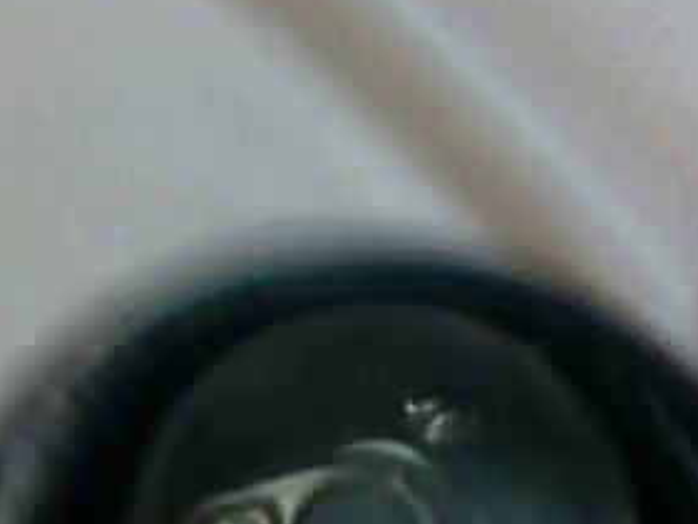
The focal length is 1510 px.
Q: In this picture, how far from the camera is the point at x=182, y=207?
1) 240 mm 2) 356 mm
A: 1)
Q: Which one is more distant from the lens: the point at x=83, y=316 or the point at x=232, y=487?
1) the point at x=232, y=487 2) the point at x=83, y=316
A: 2)
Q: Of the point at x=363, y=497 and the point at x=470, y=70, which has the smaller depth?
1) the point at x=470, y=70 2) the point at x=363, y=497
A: 2)
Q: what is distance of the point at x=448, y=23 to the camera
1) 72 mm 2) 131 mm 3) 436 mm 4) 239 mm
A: 4)
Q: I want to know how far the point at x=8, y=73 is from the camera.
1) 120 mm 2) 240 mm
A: 2)
